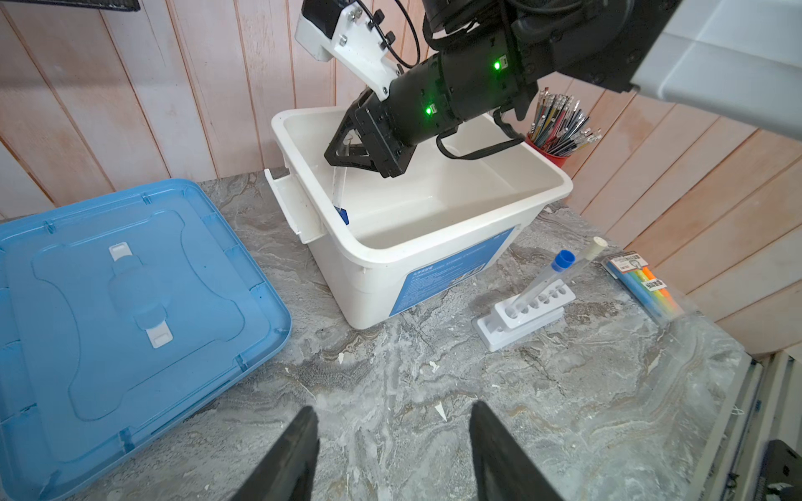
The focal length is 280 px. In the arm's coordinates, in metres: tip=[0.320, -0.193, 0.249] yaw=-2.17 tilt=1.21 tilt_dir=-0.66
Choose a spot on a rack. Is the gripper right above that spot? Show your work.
Rack: at (525, 316)
Going straight down, the gripper lands at: (349, 493)
Error right in the picture ≈ 0.216 m
Error up in the picture ≈ 0.170 m
Picture right, in the arm's axes = (cos(yaw), sin(yaw)) = (cos(-2.17), sin(-2.17)) = (-0.564, -0.826)
Picture up, in the arm's axes = (-sin(yaw), cos(yaw)) = (0.826, -0.564)
Move = error right × picture right + error up × picture up = 0.216 × (-0.564, -0.826) + 0.170 × (0.826, -0.564) = (0.019, -0.274) m
New position = tip + move = (0.320, -0.193) + (0.019, -0.274) = (0.339, -0.467) m
Distance to move = √(0.019² + (-0.274)²) = 0.275 m
Lined up (within 0.02 m)? 0.275 ≥ 0.02, so no
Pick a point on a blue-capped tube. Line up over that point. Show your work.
Blue-capped tube: at (542, 282)
Going straight down, the gripper lands at: (349, 493)
Error right in the picture ≈ 0.189 m
Error up in the picture ≈ 0.162 m
Picture right, in the arm's axes = (cos(yaw), sin(yaw)) = (cos(-2.17), sin(-2.17)) = (-0.564, -0.826)
Picture up, in the arm's axes = (-sin(yaw), cos(yaw)) = (0.826, -0.564)
Move = error right × picture right + error up × picture up = 0.189 × (-0.564, -0.826) + 0.162 × (0.826, -0.564) = (0.027, -0.247) m
New position = tip + move = (0.320, -0.193) + (0.027, -0.247) = (0.347, -0.440) m
Distance to move = √(0.027² + (-0.247)²) = 0.248 m
Lined up already (within 0.02 m)? 0.248 ≥ 0.02, so no
